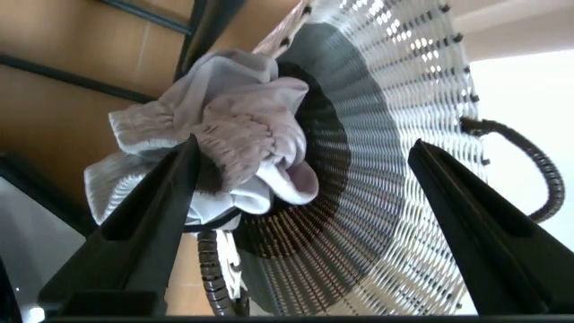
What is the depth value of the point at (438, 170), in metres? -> 0.139 m
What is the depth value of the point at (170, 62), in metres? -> 0.511 m
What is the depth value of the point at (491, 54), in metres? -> 0.620 m
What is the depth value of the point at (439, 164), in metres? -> 0.140 m
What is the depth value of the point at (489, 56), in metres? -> 0.622 m
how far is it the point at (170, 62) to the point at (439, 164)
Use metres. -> 0.497 m
